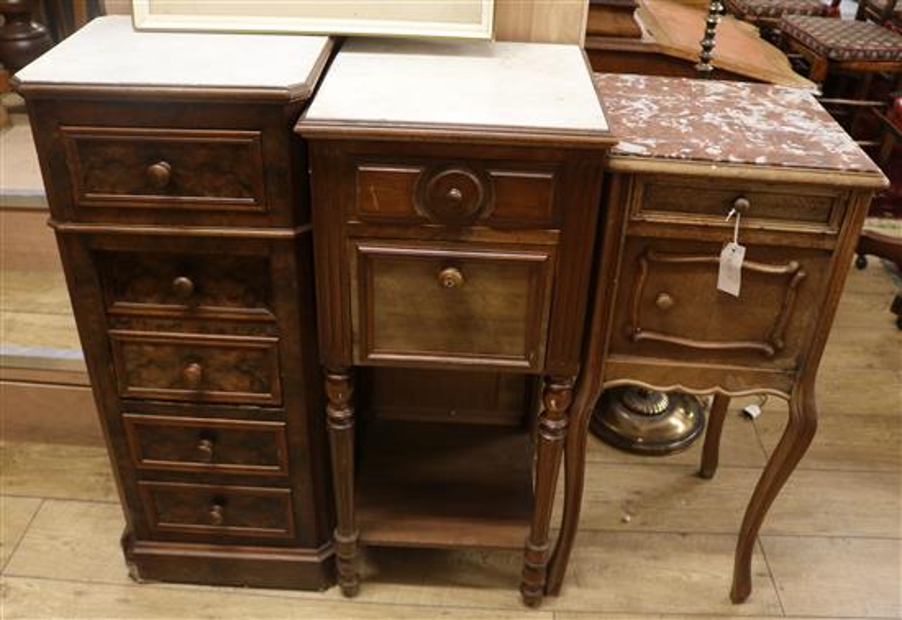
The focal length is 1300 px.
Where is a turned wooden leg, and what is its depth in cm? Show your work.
Pixel: (545, 483)
Endpoints: (530, 606), (560, 378)
Size in pixels = √((560 − 530)² + (606 − 378)²) = 230 px
Real size ≈ 35.9 cm
Distance = focal length × real size ÷ size in pixels = 1300 × 35.9 ÷ 230 = 202.9 cm
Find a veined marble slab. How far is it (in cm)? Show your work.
Pixel: (181, 59)
Endpoints: (27, 66), (325, 59)
Size in pixels = √((325 − 27)² + (66 − 59)²) = 298 px
Real size ≈ 42.3 cm
Distance = focal length × real size ÷ size in pixels = 1300 × 42.3 ÷ 298 = 184.5 cm
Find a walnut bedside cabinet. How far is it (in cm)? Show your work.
Pixel: (194, 292)
Endpoints: (130, 22), (243, 583)
Size in pixels = √((243 − 130)² + (583 − 22)²) = 572 px
Real size ≈ 85.0 cm
Distance = focal length × real size ÷ size in pixels = 1300 × 85.0 ÷ 572 = 193.2 cm
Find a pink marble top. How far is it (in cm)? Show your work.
Pixel: (724, 123)
Endpoints: (602, 100), (878, 169)
Size in pixels = √((878 − 602)² + (169 − 100)²) = 284 px
Real size ≈ 41.6 cm
Distance = focal length × real size ÷ size in pixels = 1300 × 41.6 ÷ 284 = 190.4 cm
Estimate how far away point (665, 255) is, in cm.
186.7
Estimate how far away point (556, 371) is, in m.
1.946
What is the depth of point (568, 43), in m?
2.109
